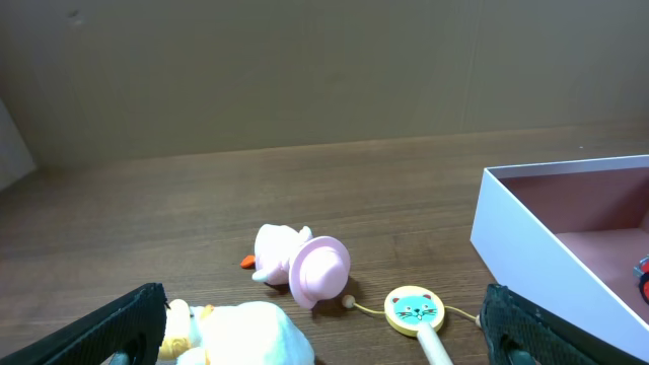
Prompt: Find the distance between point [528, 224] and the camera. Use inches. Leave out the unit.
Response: 10.2

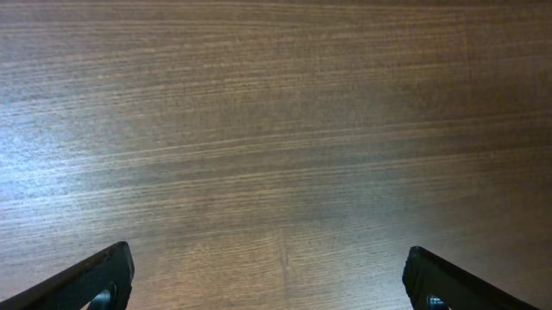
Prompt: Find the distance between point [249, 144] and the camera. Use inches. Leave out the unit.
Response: 8.1

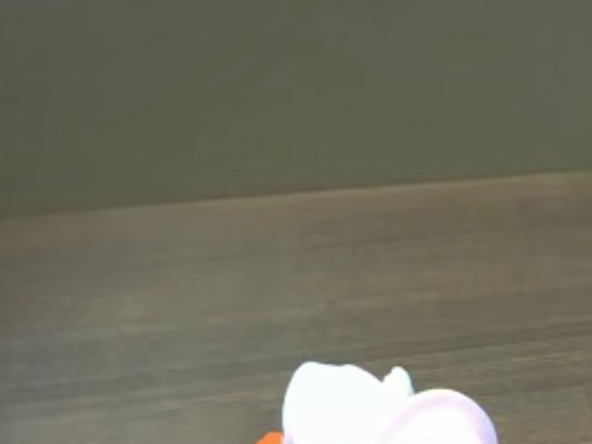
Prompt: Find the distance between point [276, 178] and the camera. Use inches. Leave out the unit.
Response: 25.2

